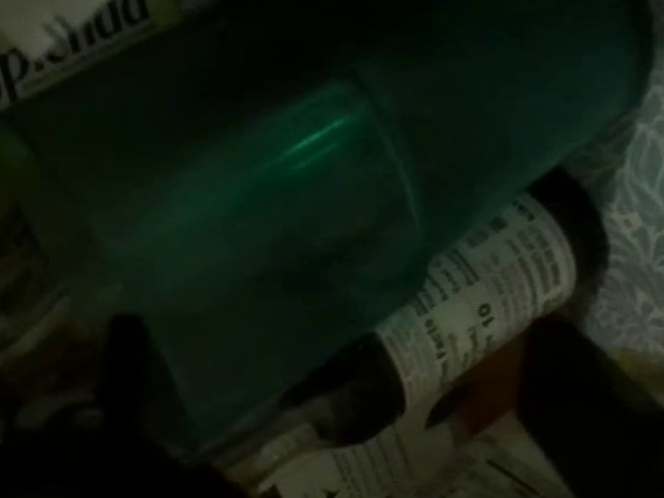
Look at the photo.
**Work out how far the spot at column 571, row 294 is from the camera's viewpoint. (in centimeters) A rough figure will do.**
That's 27 cm.

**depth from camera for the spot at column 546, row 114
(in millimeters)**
Looks like 206 mm.

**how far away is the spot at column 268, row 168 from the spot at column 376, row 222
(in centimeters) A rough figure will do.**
Close to 3 cm.

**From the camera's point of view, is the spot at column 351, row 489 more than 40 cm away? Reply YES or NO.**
NO.

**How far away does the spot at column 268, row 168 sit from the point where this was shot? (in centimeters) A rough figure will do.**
Approximately 16 cm.

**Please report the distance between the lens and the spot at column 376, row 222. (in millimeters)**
Roughly 177 mm from the viewpoint.

